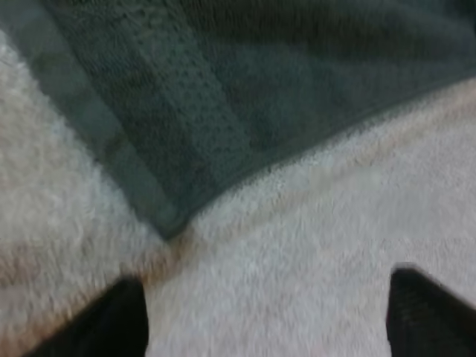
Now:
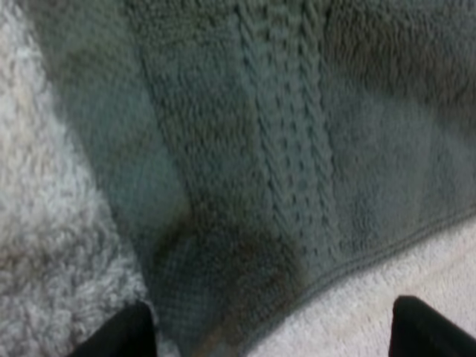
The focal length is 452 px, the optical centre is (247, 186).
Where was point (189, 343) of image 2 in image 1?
[150, 216]
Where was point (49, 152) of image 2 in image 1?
[37, 103]
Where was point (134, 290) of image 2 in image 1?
[104, 180]
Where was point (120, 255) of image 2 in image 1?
[90, 159]
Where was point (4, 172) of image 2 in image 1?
[16, 115]
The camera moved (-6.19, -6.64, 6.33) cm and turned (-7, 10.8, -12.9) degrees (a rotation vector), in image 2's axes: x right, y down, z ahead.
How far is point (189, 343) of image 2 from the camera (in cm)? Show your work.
Match in image 1: (150, 216)
Lens distortion: small
Without the rotation = (150, 216) rotated by (7, -10.8, 12.9) degrees = (58, 127)
Disparity in y = 127 - 343 = -216 px
Pixels from centre = 127 - 186 = -59 px
Depth = (focal length × move down - pixels from centre × move ahead) / disparity = (452 × (-6.64) - (-59) × 6.33) / (-216) = (-3001.28 - (-373.47)) / (-216) = -2627.81 / (-216) = 12.2 cm
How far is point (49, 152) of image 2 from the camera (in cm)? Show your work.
Match in image 1: (37, 103)
Lens distortion: small
Without the rotation = (37, 103) rotated by (7, -10.8, 12.9) degrees = (-53, -32)
Disparity in y = -32 - 152 = -184 px
Pixels from centre = -32 - 186 = -218 px
Depth = (focal length × move down - pixels from centre × move ahead) / disparity = (452 × (-6.64) - (-218) × 6.33) / (-184) = (-3001.28 - (-1379.94)) / (-184) = -1621.34 / (-184) = 8.8 cm
